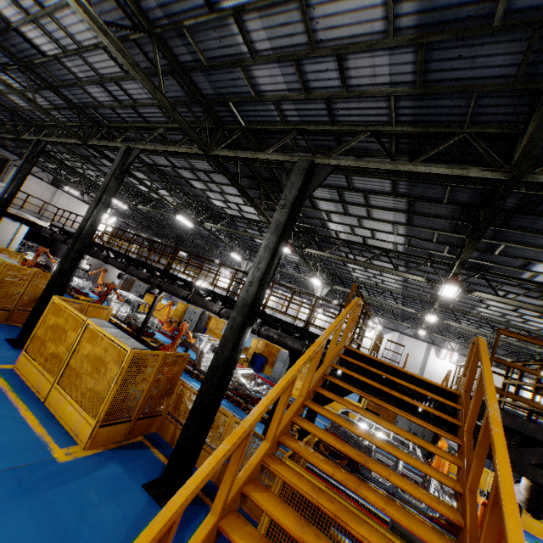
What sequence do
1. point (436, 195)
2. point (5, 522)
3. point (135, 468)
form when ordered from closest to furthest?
point (5, 522), point (135, 468), point (436, 195)

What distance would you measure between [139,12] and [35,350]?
29.2ft

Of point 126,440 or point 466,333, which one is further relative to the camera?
point 466,333

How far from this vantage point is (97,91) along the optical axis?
9.81m

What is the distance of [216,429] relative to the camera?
6.89 meters

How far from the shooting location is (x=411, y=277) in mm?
12086

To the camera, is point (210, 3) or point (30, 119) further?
point (30, 119)

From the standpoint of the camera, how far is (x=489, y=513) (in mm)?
2361

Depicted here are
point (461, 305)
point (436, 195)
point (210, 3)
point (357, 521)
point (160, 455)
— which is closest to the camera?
point (357, 521)

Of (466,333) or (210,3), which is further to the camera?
(466,333)

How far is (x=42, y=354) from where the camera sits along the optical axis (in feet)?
24.5

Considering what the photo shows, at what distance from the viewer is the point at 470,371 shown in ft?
14.8

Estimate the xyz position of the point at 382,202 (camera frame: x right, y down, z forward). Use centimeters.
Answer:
(381, -238, 934)

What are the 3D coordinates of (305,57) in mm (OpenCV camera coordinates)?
(665, -4254, 5391)

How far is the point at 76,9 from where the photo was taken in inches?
200

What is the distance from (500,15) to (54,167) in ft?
107

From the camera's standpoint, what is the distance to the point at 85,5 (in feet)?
16.8

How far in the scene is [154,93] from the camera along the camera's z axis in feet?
21.6

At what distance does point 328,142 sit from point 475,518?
778 centimetres

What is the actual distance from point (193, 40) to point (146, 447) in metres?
9.69

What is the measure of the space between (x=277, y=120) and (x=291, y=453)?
7811 mm

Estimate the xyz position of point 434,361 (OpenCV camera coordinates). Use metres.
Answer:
(17.88, 9.80, 29.72)

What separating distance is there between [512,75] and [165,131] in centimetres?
970
